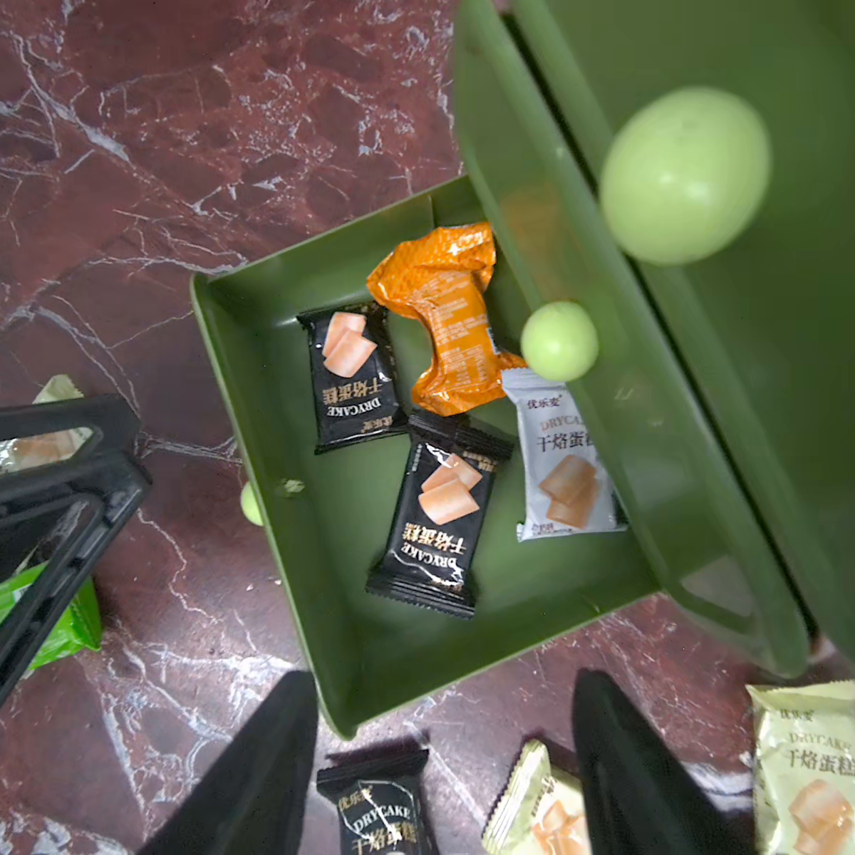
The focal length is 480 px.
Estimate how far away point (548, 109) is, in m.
0.122
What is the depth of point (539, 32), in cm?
11.3
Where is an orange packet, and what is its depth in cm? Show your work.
Pixel: (432, 277)
Endpoints: (421, 238), (486, 402)
Size in the image = √((486 - 421)² + (402 - 238)²) = 176 px
True size ≈ 8.5 cm
Distance = focal length × true size / size in the image = 480 × 8.5 / 176 = 23.2 cm
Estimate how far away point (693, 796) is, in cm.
6.3
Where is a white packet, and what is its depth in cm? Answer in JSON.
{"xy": [570, 494], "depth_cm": 23.5}
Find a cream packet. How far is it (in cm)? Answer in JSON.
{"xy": [807, 755], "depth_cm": 22.5}
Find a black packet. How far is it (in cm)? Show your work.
Pixel: (361, 414)
Endpoints: (313, 382), (394, 370)
Size in the image = √((394 - 313)² + (382 - 370)²) = 82 px
True size ≈ 4.3 cm
Distance = focal length × true size / size in the image = 480 × 4.3 / 82 = 25.2 cm
